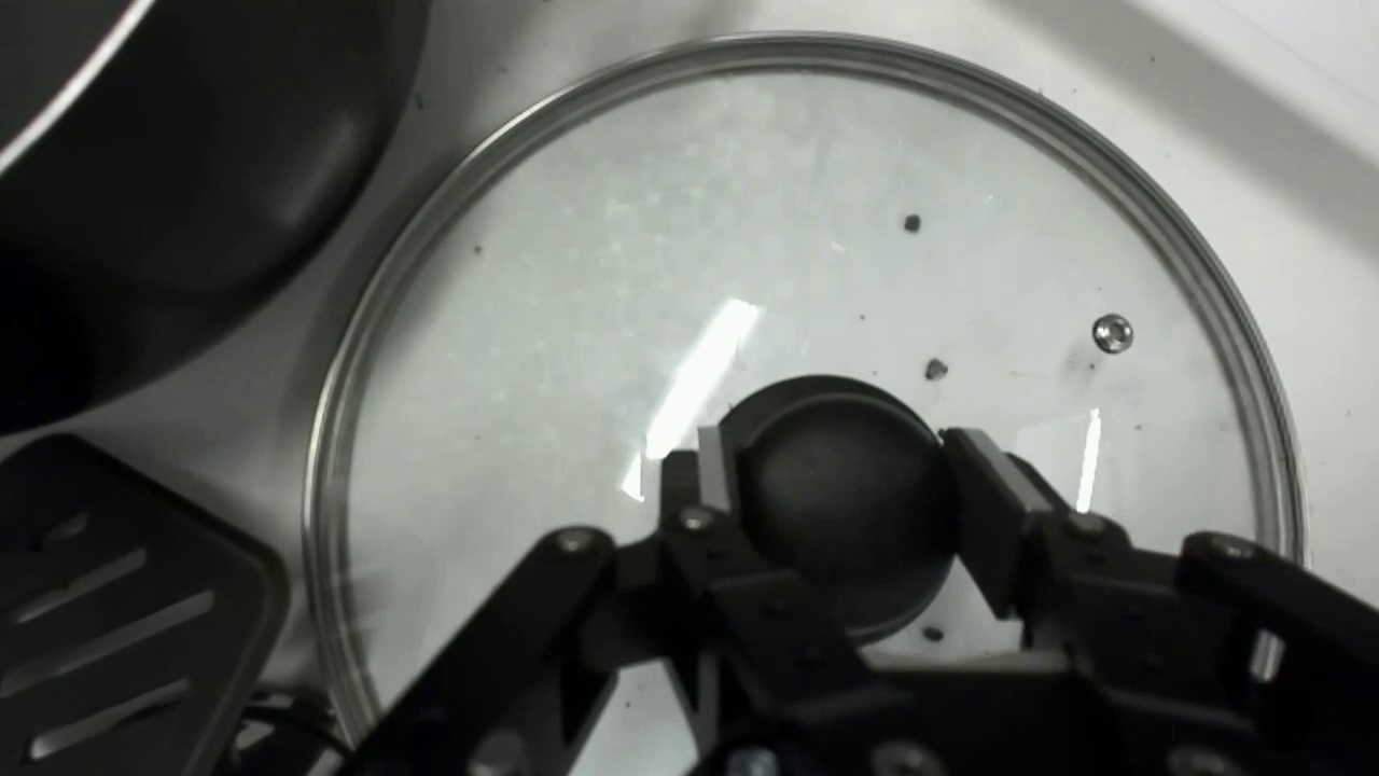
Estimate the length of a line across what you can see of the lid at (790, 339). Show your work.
Physical span ≈ 24.3 cm
Endpoints: (317, 431), (1213, 258)
Span in the image = √((1213 - 317)² + (431 - 258)²) = 913 px
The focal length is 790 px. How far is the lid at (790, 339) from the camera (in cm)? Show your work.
Depth = focal length × physical span / span in the image = 790 × 24.3 / 913 = 21.0 cm
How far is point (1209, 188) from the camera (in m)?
0.22
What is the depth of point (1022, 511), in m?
0.13
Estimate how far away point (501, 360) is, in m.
0.21
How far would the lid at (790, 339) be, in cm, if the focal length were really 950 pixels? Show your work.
Depth = focal length × physical span / span in the image = 950 × 24.3 / 913 = 25.3 cm
